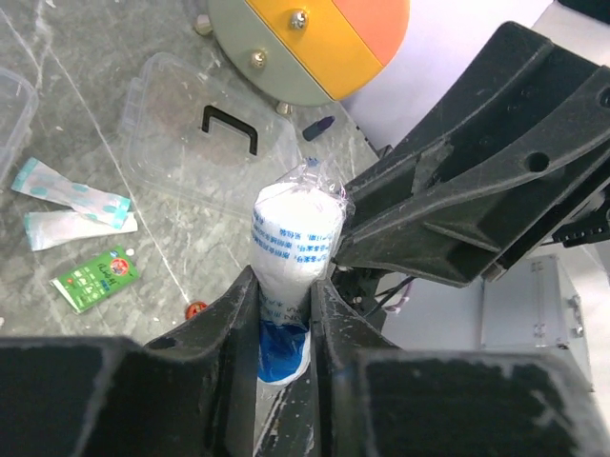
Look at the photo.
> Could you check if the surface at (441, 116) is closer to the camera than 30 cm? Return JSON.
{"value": true}
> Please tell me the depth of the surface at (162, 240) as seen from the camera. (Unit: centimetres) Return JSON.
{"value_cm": 38}
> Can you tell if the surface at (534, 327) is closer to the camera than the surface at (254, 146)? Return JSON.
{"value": false}
